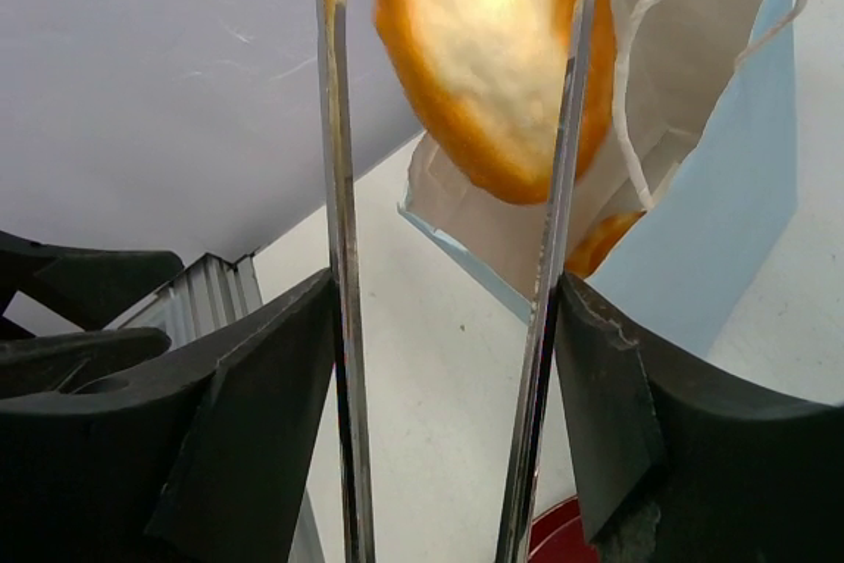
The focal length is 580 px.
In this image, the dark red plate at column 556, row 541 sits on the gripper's right.
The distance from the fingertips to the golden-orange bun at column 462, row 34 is ten centimetres.
